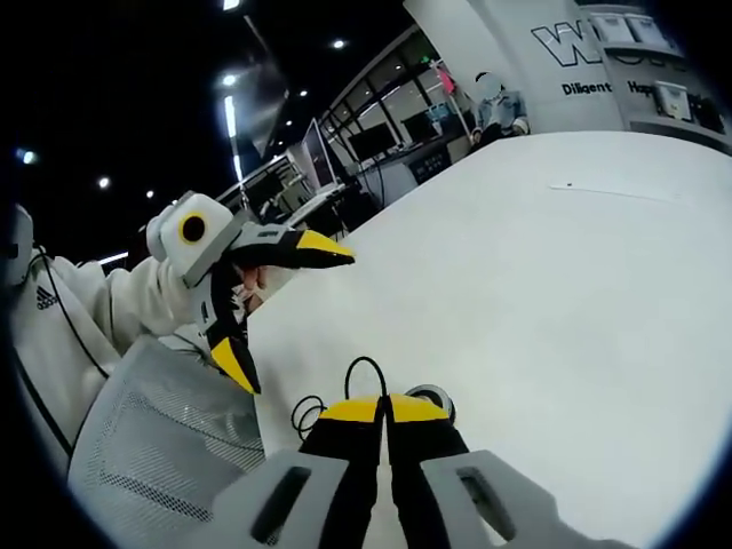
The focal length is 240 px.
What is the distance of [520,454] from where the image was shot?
101 millimetres

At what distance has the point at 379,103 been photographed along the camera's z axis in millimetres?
3366

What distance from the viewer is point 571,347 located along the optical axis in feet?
0.445

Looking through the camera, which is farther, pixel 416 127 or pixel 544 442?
pixel 416 127

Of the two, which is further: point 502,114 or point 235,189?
point 235,189

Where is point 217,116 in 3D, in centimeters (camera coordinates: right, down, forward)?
(-228.0, -236.7, 231.1)

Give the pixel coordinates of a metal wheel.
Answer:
(435, 398)

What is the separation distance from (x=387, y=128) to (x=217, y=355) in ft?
9.773

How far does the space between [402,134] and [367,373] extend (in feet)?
13.944

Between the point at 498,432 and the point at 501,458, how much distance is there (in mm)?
19

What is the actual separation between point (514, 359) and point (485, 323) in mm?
51

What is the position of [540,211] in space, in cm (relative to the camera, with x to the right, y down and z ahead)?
(24.5, -10.4, 29.2)

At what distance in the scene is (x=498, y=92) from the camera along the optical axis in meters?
1.430

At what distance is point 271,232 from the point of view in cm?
20.1

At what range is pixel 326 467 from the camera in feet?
0.161

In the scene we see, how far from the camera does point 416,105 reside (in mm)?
2988

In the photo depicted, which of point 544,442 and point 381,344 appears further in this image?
point 381,344

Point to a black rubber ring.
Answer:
[348,375]

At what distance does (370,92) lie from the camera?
3.283 meters
